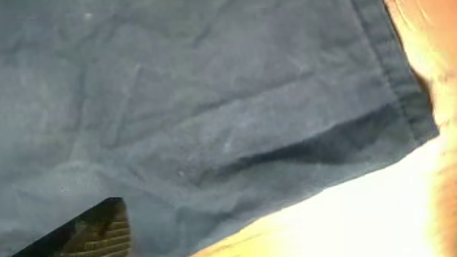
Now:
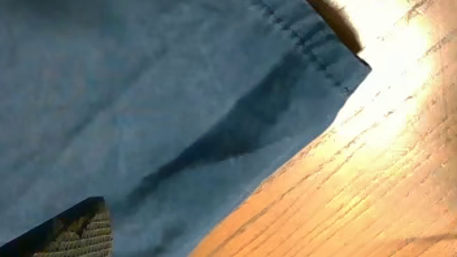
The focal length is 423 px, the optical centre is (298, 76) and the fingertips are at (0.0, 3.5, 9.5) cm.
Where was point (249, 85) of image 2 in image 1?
[348, 117]
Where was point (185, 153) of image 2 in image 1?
[281, 150]
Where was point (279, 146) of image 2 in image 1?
[359, 166]
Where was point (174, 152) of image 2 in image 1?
[273, 146]
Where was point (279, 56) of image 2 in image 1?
[380, 104]
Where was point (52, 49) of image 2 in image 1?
[228, 46]
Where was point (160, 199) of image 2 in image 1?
[249, 177]
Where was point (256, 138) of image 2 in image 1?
[343, 155]
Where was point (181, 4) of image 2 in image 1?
[335, 48]
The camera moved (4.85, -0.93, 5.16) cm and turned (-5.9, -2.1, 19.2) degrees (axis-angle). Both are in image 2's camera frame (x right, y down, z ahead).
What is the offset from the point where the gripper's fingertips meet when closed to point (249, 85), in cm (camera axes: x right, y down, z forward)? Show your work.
Match in image 1: (348, 117)
Lens distortion: small
Without the rotation = (348, 117) rotated by (5.9, 2.1, -19.2) degrees = (367, 53)
Shift in x = 367 - 249 = 118 px
Pixels from centre = 367 - 298 = 69 px
Depth = (focal length * move right - pixels from centre * move ahead) / shift = (423 * 4.85 - 69 * 5.16) / 118 = (2051.55 - 356.04) / 118 = 1695.51 / 118 = 14.4 cm
Right of the camera = (x - centre x) * depth / focal length = (249 - 298) * 14.4 / 423 = -1.7 cm
Down from the camera = (y - centre y) * depth / focal length = (85 - 76) * 14.4 / 423 = 0.3 cm
Offset = (right, down, depth) - fingertips = (-1.7, 0.3, 14.4) - (0.0, 3.5, 9.5) = (-1.7, -3.2, 4.9) cm
Between the fingers? no
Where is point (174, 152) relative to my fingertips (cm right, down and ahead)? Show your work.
Match in image 1: (273, 146)
Lens distortion: small
Without the rotation = (273, 146) rotated by (5.9, 2.1, -19.2) degrees = (305, 104)
Shift in x = 305 - 174 = 131 px
Pixels from centre = 305 - 298 = 7 px
Depth = (focal length * move right - pixels from centre * move ahead) / shift = (423 * 4.85 - 7 * 5.16) / 131 = (2051.55 - 36.12) / 131 = 2015.43 / 131 = 15.4 cm
Right of the camera = (x - centre x) * depth / focal length = (174 - 298) * 15.4 / 423 = -4.5 cm
Down from the camera = (y - centre y) * depth / focal length = (152 - 76) * 15.4 / 423 = 2.8 cm
Offset = (right, down, depth) - fingertips = (-4.5, 2.8, 15.4) - (0.0, 3.5, 9.5) = (-4.5, -0.7, 5.9) cm
Between the fingers? no
